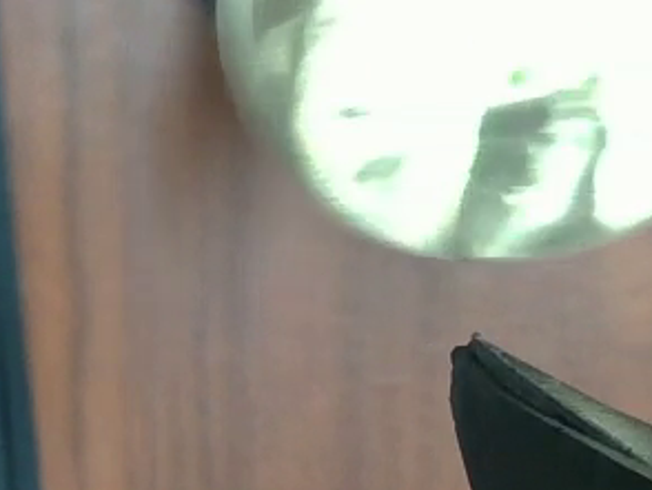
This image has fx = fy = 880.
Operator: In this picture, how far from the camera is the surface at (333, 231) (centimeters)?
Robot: 23 cm.
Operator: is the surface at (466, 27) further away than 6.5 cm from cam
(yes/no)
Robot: Yes.
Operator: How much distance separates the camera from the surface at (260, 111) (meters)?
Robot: 0.14 m.
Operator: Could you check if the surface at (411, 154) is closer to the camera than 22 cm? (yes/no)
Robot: Yes.
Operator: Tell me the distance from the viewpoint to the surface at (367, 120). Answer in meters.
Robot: 0.14 m.
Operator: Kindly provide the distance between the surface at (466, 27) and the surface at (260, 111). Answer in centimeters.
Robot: 3 cm.
